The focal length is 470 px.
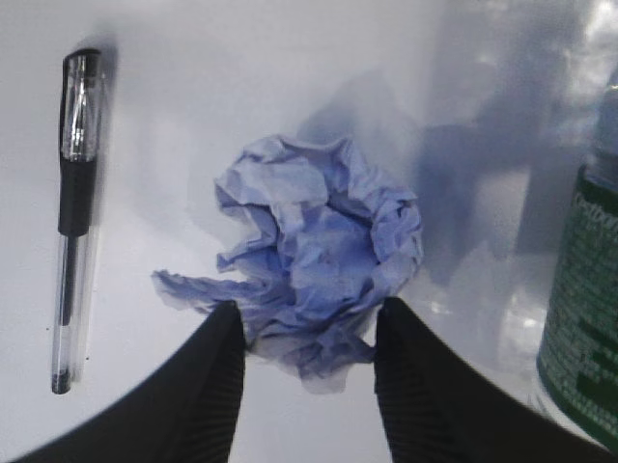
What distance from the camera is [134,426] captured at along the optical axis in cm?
6.8

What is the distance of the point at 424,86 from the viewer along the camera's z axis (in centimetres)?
13.5

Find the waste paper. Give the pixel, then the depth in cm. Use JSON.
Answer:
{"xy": [323, 260], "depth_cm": 11.8}

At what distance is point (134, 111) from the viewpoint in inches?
6.36

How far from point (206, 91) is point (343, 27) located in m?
0.048

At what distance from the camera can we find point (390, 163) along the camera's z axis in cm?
14.5

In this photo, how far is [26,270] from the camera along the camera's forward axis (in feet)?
0.659

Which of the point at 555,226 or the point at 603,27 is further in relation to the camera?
the point at 555,226

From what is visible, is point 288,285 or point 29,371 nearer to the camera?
point 288,285

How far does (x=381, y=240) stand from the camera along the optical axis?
0.117 m

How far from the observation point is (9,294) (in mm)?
209

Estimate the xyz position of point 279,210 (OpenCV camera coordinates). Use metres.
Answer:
(-0.008, -0.001, 0.128)

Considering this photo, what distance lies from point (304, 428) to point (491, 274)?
9.9 cm

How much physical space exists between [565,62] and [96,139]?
148 mm

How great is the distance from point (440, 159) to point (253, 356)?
77 millimetres

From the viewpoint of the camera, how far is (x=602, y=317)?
9.9 cm

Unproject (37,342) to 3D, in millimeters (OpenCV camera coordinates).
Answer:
(-123, 58, 215)
